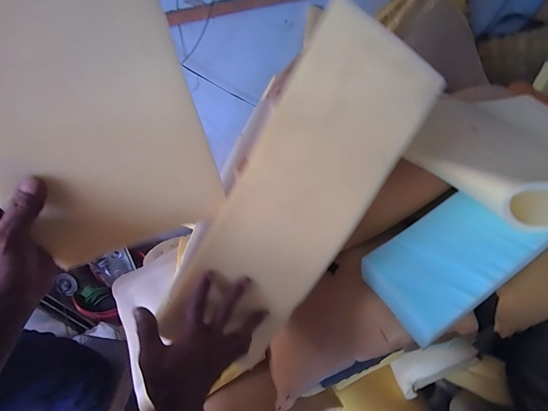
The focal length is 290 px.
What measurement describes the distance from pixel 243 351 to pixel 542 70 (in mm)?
1853

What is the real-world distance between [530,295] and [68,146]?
748mm

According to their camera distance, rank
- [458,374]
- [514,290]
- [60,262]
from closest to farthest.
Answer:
[60,262]
[514,290]
[458,374]

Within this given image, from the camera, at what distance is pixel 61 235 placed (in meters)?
0.33

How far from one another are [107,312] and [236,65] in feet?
3.34

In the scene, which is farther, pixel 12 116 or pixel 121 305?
pixel 121 305

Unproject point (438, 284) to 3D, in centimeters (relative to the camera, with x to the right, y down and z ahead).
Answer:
(27.1, 13.0, 46.9)

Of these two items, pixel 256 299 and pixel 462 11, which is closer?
pixel 256 299

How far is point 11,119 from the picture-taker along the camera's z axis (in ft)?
0.84

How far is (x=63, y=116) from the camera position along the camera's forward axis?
10.48 inches

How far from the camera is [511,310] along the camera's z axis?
0.54 meters

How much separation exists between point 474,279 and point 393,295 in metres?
0.13

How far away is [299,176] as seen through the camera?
1.254ft

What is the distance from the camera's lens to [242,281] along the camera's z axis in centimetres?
41.3

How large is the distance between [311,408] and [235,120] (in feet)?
3.23

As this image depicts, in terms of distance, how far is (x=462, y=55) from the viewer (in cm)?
126.5

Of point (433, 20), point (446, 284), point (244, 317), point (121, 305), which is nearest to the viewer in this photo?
point (244, 317)

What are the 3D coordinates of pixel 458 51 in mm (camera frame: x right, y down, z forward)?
(790, -655, 1258)

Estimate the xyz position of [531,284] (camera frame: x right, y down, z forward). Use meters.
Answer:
(0.478, 0.147, 0.523)

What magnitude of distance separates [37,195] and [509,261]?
0.65 metres

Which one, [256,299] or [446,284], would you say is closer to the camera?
[256,299]

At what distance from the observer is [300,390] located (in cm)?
54.6

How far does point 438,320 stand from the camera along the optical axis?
45.1 centimetres
